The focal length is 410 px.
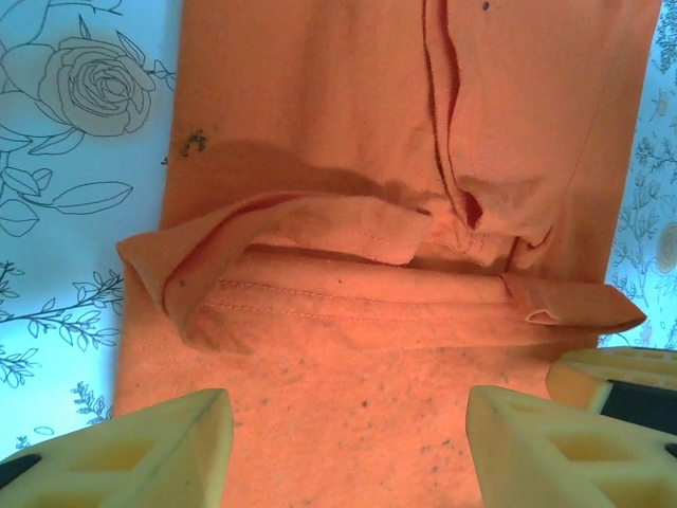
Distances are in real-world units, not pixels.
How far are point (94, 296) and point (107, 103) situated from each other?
2.21 inches

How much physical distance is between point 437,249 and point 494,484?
11.3cm

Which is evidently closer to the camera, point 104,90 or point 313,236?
point 104,90

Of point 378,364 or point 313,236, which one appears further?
point 378,364

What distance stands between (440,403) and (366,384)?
4.6 cm

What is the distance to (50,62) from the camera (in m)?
0.108

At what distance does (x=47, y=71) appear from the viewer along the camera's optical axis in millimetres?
108

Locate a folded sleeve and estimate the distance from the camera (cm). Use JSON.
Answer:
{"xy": [317, 228], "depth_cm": 13.9}

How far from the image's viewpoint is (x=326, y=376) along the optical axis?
15.8 centimetres

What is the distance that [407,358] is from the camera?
0.178m

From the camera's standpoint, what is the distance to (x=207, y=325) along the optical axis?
12.5cm

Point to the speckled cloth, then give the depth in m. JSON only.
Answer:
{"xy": [370, 138], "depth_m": 0.157}

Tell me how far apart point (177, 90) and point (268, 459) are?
0.432 feet

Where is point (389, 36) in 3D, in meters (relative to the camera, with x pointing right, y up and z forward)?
(0.018, 0.084, 0.157)

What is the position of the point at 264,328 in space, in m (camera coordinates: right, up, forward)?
(-0.025, -0.024, 0.134)

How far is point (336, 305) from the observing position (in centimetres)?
14.7

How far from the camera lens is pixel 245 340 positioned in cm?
13.1

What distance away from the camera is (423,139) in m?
0.169

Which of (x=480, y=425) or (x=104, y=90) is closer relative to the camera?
(x=480, y=425)
